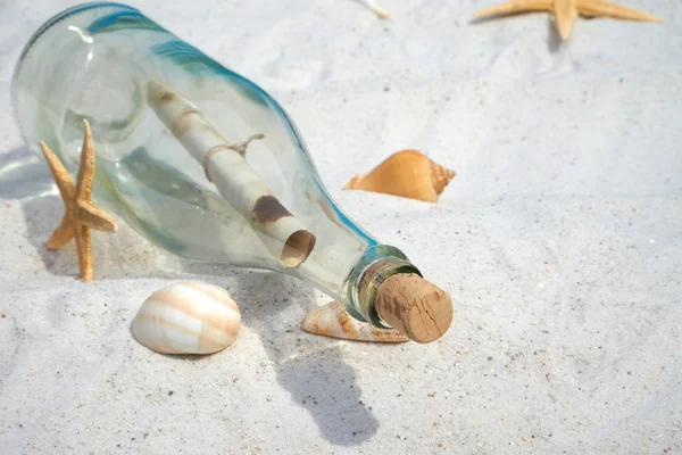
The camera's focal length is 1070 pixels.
> How long do you think the tan starfish at (77, 205) is? No need to be exact. Tell me briefly.
Best guess, 3 inches.
> Need the farther of the tan starfish at (77, 205) and the cork stopper at (414, 307) from the camera. Tell me briefly.
the tan starfish
> Guess the length of the conch shell at (405, 176). No need to be exact. Tell me briefly.
Approximately 2 inches.
> which of the small shell at (188, 320) and the conch shell at (405, 176) does the camera see from farther away
Answer in a sentence.
The conch shell is further away.
> Would you say the cork stopper at (414, 307) is wider than 2 inches? True or false?
False.
